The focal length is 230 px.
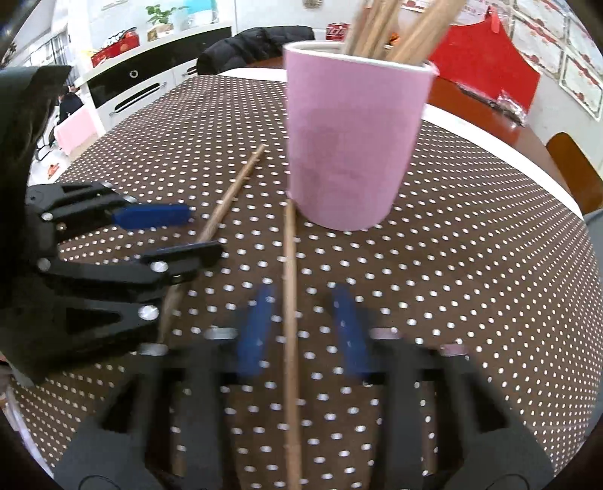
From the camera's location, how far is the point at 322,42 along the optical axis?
0.11 m

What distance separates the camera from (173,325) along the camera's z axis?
0.365 ft

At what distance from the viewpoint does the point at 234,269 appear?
13.5 cm

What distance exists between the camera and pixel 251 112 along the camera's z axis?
26.2 centimetres

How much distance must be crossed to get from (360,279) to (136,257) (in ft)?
0.51

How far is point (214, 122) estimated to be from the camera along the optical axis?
0.25 metres

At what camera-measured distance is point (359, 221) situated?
14.3 cm

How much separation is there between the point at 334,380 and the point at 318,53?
15.0cm

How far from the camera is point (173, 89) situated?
1.151ft

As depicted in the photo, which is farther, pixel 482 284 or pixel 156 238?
pixel 156 238

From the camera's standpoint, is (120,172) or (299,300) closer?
(299,300)

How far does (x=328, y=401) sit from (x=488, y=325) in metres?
0.11

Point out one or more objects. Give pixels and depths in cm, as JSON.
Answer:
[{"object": "pink cup", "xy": [350, 143], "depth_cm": 10.2}, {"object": "brown polka-dot tablecloth", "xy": [471, 263], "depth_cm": 13.4}]

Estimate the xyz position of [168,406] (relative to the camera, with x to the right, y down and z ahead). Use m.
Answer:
(-0.043, 0.056, 0.050)

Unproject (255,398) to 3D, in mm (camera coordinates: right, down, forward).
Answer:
(-23, 81, 92)

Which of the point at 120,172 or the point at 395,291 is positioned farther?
the point at 120,172

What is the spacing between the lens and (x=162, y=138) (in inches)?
9.19

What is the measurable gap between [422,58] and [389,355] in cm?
15.2
